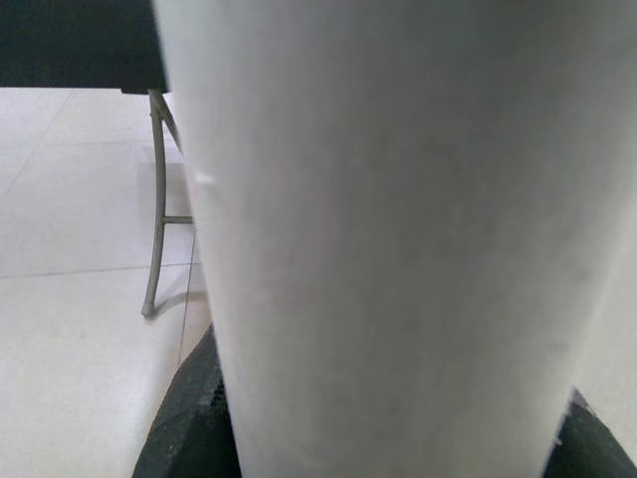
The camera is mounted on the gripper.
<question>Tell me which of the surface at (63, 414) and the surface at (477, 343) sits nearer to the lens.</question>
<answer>That would be the surface at (477, 343).</answer>
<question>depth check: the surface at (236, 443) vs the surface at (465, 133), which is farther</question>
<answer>That's the surface at (236, 443).</answer>
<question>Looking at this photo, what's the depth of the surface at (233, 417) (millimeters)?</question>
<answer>It's about 63 mm away.</answer>
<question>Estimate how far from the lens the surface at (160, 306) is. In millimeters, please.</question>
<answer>Somewhere near 985 mm.</answer>
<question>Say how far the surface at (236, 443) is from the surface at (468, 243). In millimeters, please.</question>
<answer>approx 48 mm</answer>
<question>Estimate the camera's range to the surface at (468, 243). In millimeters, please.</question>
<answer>Close to 48 mm.</answer>
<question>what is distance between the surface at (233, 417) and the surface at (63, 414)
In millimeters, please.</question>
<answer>roughly 951 mm</answer>
